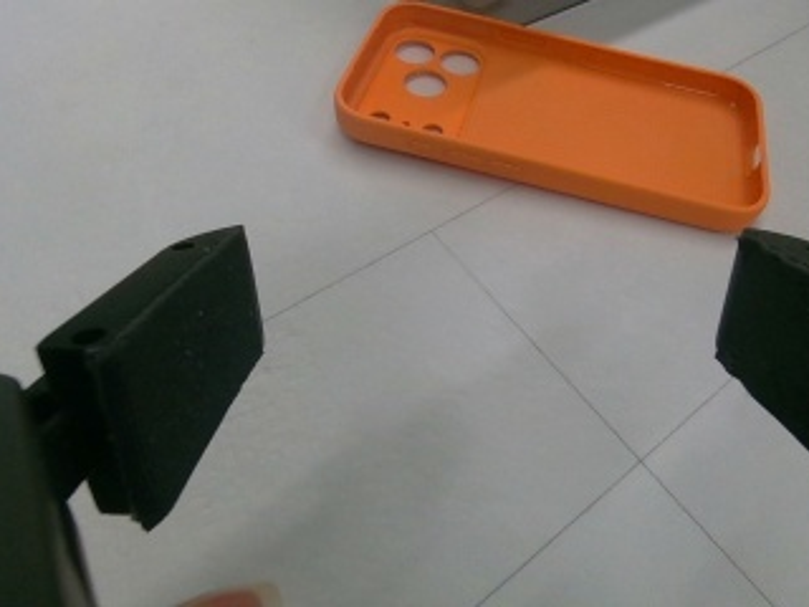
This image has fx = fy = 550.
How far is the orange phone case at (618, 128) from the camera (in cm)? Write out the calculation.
Real size ≈ 15.6 cm
Edges: (349, 61), (766, 165)
Size in the image = √((766 − 349)² + (165 − 61)²) = 430 px
Depth = focal length × real size ÷ size in the image = 550 × 15.6 ÷ 430 = 20.0 cm
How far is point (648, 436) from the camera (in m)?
0.147
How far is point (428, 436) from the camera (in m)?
0.143
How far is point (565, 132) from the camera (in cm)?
20.5
